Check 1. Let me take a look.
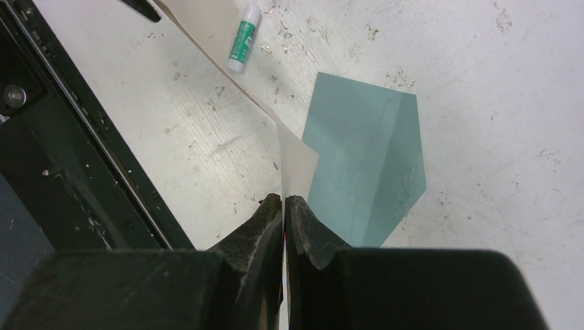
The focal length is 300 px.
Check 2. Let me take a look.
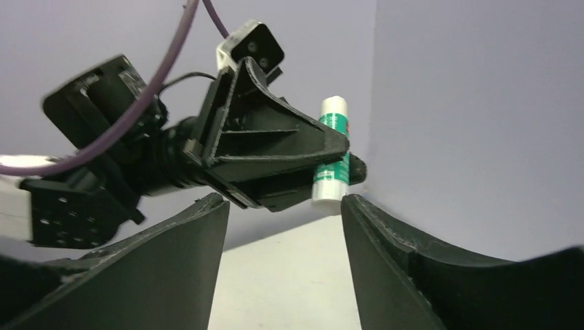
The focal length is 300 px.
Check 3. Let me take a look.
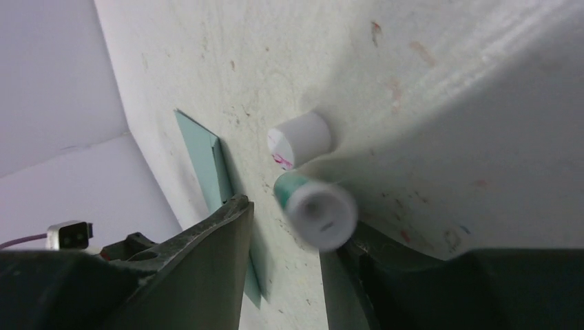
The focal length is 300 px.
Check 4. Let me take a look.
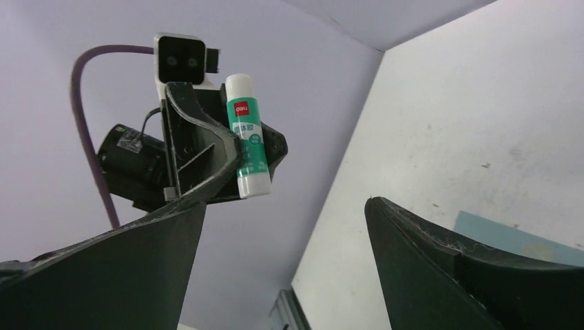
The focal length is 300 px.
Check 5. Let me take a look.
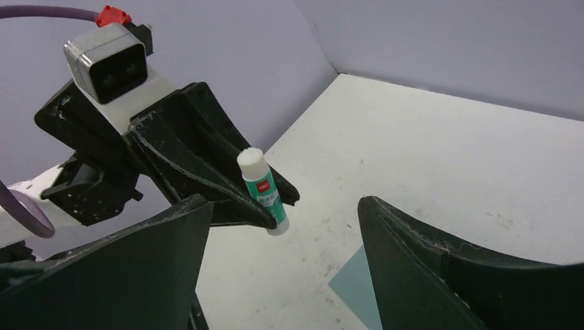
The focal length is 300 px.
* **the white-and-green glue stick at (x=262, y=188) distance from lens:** 20cm
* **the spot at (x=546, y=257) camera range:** 38cm
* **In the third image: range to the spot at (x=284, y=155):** 13cm
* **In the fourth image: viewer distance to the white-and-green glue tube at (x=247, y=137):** 18cm
